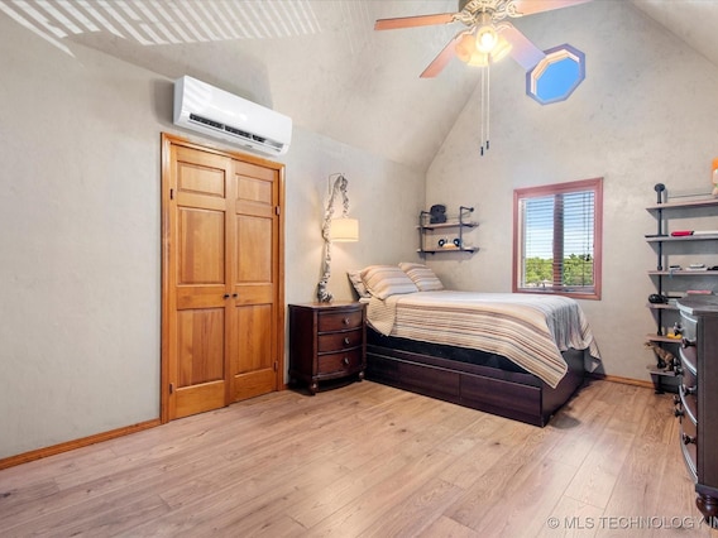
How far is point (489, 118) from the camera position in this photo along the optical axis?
15.3 feet

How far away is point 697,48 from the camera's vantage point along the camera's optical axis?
3315 millimetres

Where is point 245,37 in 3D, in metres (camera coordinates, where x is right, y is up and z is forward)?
(-0.83, 1.72, 2.88)

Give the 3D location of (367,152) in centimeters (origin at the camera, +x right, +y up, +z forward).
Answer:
(10, 137, 451)

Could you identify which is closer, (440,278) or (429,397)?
(429,397)

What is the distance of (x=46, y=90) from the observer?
7.69 ft

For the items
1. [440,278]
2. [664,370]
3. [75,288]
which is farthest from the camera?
[440,278]

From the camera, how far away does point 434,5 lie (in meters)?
3.59

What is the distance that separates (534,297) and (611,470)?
177cm

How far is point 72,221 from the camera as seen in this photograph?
245 centimetres

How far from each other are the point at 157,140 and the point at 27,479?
7.14ft

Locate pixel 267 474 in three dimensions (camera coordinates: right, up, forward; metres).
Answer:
(-0.50, -1.12, 2.11)

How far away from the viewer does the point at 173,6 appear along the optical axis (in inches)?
98.1

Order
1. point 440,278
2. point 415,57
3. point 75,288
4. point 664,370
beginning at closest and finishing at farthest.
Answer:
point 75,288
point 664,370
point 415,57
point 440,278

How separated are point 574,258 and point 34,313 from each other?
4664mm

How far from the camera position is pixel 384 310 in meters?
3.78

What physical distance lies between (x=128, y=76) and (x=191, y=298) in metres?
1.59

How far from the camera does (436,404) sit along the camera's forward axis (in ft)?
10.5

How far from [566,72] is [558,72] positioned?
0.36ft

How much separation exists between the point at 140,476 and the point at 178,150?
2.17 meters

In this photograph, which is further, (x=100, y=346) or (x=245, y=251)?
(x=245, y=251)

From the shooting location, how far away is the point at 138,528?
1.68 meters

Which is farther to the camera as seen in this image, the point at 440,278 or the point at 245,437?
the point at 440,278
